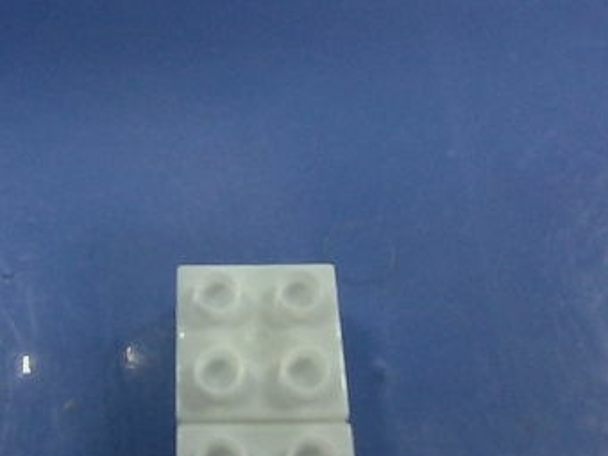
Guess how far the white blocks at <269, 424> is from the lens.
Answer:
That's 0.149 m.
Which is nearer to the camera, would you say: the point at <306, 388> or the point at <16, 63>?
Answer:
The point at <306, 388>, it seems.
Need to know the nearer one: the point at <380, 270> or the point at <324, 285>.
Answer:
The point at <324, 285> is closer.
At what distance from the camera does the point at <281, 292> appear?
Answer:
It's roughly 0.161 m from the lens.
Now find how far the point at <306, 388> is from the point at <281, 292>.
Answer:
About 0.020 m apart.
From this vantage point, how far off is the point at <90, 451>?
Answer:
0.164 m.
